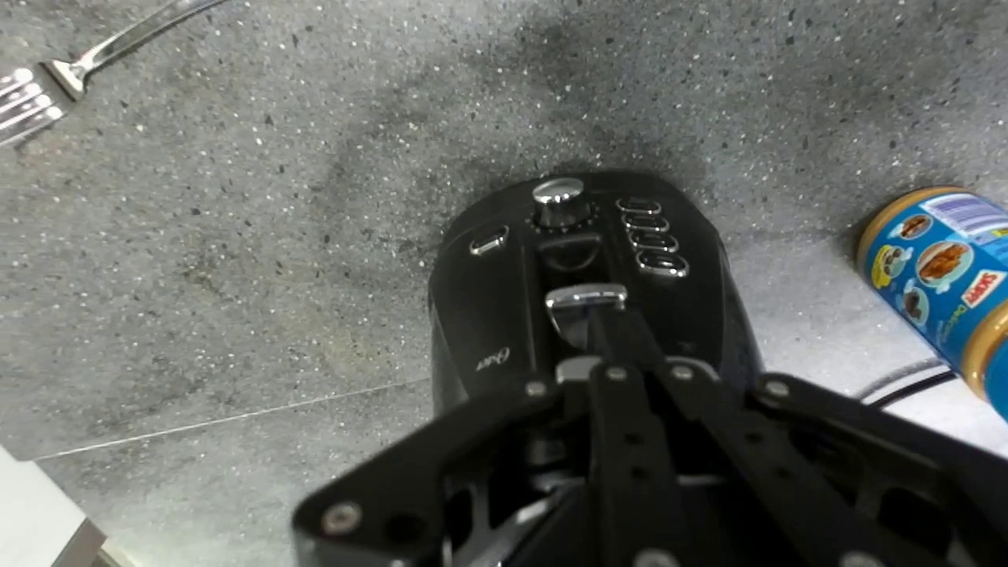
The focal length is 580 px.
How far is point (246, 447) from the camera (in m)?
0.426
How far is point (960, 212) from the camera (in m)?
0.298
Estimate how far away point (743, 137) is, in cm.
31.2
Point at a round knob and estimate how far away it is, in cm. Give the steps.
Pixel: (561, 204)
Edges: (535, 207), (586, 199)
Size in pixels = sqrt((586 - 535)^2 + (207 - 199)^2) = 52 px
True size ≈ 2.2 cm
Depth = focal length * true size / size in pixels = 580 * 2.2 / 52 = 24.5 cm
